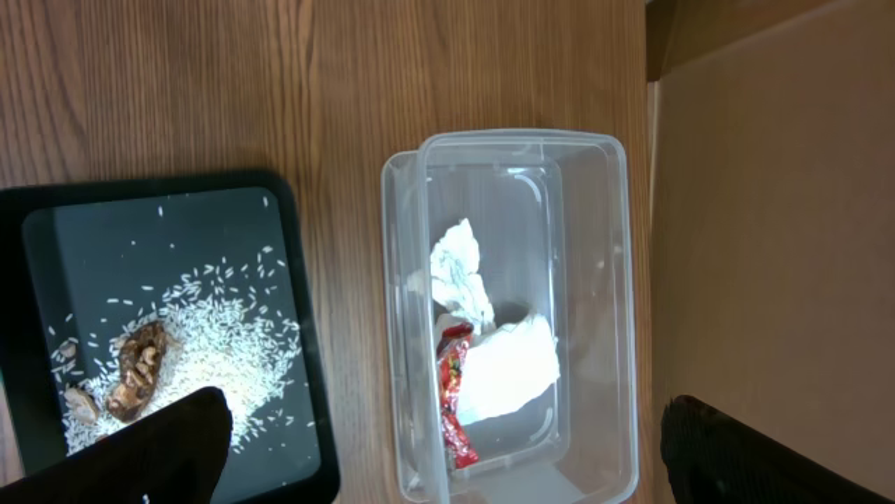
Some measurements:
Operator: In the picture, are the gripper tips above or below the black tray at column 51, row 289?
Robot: In the picture, the gripper tips are below the black tray at column 51, row 289.
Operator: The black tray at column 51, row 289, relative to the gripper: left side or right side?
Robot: Left.
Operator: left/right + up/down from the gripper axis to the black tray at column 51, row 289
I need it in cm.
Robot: The in-plane displacement from the gripper axis to the black tray at column 51, row 289 amounts to 27.6 centimetres to the left and 8.7 centimetres down.
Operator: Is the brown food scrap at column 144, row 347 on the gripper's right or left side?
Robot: Confirmed: left.
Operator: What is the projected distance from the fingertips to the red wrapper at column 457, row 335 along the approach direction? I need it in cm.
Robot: 24.0 centimetres in the pointing direction.
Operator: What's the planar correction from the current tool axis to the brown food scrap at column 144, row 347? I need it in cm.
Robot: It's 21.7 centimetres to the left and 12.9 centimetres down.
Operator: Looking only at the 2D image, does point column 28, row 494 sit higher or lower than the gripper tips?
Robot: In the 2D image, point column 28, row 494 appears lower than the gripper tips.
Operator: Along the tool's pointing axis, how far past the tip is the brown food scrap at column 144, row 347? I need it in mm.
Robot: 187 millimetres more.
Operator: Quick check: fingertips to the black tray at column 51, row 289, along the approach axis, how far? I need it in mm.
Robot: That'd be 197 millimetres.
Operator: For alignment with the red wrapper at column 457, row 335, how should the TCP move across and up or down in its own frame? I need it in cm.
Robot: In the gripper's frame, pointing the fingers straight at the red wrapper at column 457, row 335 calls for a shift of 0.7 centimetres to the right and 15.6 centimetres down.
